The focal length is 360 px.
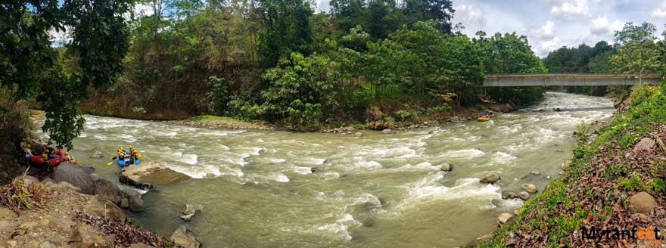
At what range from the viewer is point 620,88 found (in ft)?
153

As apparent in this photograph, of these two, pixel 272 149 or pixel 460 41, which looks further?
pixel 460 41

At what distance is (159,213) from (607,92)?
64533 millimetres

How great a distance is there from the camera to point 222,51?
1428 inches

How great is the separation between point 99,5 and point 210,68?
28416 millimetres

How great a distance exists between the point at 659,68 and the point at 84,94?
52360 mm

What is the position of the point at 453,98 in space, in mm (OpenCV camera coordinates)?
(12062, -2533, 35938)

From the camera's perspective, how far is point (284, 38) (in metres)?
32.0

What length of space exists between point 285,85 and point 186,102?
11579 mm

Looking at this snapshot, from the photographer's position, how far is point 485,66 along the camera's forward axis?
3866cm

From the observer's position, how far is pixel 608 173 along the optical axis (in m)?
7.16

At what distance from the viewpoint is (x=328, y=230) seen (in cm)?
952

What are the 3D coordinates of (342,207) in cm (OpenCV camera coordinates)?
(29, 256, 1100)

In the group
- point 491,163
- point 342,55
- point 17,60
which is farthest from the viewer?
point 342,55

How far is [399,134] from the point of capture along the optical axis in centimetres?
2486

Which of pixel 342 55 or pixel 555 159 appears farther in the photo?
pixel 342 55

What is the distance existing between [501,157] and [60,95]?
16256 millimetres

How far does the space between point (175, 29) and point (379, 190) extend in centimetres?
2984

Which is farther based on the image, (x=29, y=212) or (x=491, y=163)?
(x=491, y=163)

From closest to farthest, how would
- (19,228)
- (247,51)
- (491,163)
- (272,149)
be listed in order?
1. (19,228)
2. (491,163)
3. (272,149)
4. (247,51)

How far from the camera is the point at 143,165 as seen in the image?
44.4 feet

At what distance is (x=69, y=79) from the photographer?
9945 millimetres

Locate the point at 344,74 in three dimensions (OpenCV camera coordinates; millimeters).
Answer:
(973, -4111, 29828)
